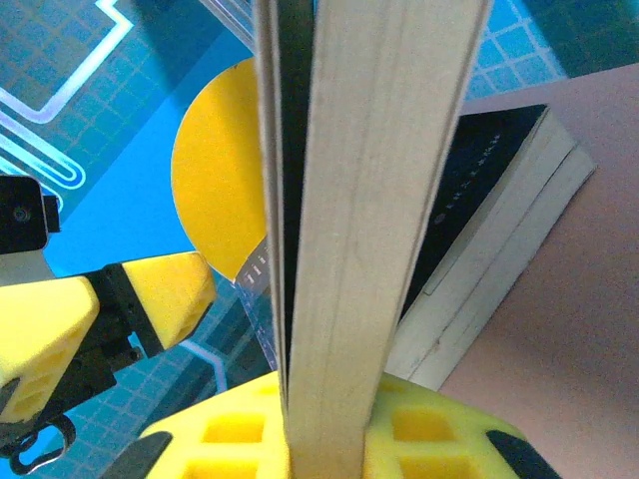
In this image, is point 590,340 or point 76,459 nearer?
point 590,340

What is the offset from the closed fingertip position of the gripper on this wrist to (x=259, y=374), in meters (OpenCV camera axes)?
(-0.122, 0.222, 0.670)

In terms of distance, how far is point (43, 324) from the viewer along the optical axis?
138 mm

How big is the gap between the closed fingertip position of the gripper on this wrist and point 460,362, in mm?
70

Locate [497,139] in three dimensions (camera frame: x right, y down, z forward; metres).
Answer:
(0.068, -0.040, 0.149)

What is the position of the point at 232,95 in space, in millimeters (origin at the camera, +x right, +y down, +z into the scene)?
(-67, -112, 293)

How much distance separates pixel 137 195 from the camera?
2.076ft

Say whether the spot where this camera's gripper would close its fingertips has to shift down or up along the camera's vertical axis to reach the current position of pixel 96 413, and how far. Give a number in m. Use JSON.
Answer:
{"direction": "down", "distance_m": 0.257}

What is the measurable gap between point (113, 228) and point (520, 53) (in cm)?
61.0

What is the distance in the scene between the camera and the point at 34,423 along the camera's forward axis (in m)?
0.165

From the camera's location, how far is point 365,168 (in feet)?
0.144

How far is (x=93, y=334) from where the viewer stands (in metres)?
0.217

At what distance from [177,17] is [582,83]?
2.034ft

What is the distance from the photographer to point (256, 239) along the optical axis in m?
0.321

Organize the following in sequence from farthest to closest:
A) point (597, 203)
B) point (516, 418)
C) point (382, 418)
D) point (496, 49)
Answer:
point (496, 49) → point (597, 203) → point (516, 418) → point (382, 418)

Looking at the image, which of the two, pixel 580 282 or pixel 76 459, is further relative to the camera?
pixel 76 459

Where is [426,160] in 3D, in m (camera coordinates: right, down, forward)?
(0.012, -0.009, 0.043)

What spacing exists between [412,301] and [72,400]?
17.8 centimetres

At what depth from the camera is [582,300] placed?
12.0 centimetres

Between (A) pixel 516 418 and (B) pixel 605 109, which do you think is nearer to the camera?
(A) pixel 516 418

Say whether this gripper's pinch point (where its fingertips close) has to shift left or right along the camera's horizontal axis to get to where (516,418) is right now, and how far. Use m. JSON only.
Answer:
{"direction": "right", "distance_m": 0.056}

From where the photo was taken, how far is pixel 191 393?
719 millimetres

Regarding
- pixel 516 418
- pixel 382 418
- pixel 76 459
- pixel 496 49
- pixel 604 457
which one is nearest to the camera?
pixel 382 418

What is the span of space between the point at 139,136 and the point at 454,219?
1.999ft

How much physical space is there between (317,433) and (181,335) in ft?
0.610

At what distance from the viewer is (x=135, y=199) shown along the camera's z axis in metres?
0.633

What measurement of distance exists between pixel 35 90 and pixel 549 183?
682 millimetres
